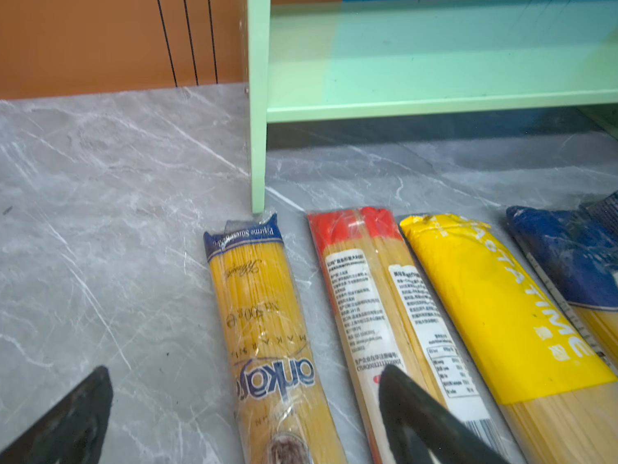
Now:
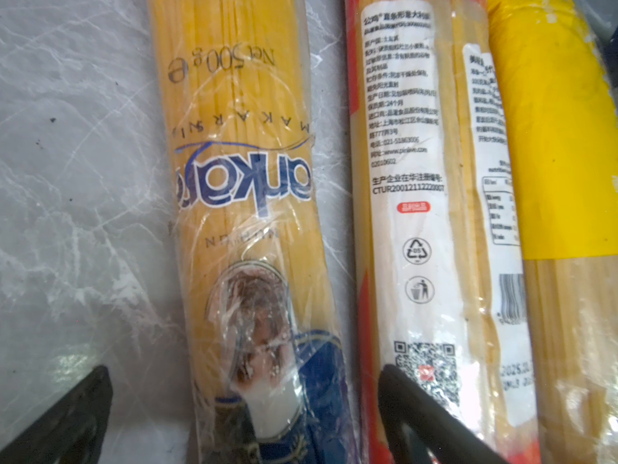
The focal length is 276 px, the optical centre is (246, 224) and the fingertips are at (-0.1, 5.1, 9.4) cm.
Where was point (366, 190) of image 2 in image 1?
[353, 368]
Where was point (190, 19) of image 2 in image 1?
[235, 294]
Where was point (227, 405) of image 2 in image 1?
out of view
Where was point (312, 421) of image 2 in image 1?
out of view
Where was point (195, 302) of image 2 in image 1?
out of view
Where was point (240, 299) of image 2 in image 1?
[280, 461]
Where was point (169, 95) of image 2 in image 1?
[228, 334]
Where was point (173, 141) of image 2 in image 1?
[232, 359]
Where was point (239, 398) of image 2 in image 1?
out of view
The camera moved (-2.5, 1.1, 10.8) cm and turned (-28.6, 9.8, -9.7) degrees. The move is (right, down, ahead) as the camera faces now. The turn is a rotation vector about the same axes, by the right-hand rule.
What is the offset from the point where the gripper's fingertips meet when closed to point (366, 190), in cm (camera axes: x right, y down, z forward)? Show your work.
In image 1: (353, 368)
Lens distortion: small
Corrected for the turn = (353, 368) rotated by (28.6, -9.8, 9.7) degrees = (281, 226)
Parallax in x = 281 - 366 = -85 px
Pixels from centre = 281 - 246 = 35 px
Depth = (focal length · move right - pixels from centre · move ahead) / parallax = (276 · (-2.5) - 35 · 10.8) / (-85) = (-690 - 378) / (-85) = -1068 / (-85) = 12.6 cm
Right of the camera = (x - centre x) · depth / focal length = (366 - 246) · 12.6 / 276 = 5.5 cm
Down from the camera = (y - centre y) · depth / focal length = (190 - 224) · 12.6 / 276 = -1.6 cm
Offset = (right, down, depth) - fingertips = (5.5, -1.6, 12.6) - (-0.1, 5.1, 9.4) = (5.6, -6.7, 3.2) cm
Would closing now pinch that exact spot? no
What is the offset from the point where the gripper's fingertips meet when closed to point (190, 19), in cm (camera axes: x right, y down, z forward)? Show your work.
In image 1: (235, 294)
Lens distortion: small, but non-square pixels can throw off triangulation
Estimated depth ≈ 10.9 cm
Right of the camera ≈ -2.2 cm
Down from the camera ≈ -7.6 cm
Offset = (right, down, depth) - fingertips = (-2.2, -7.6, 10.9) - (-0.1, 5.1, 9.4) = (-2.1, -12.7, 1.5) cm
Would closing now pinch that exact spot? no
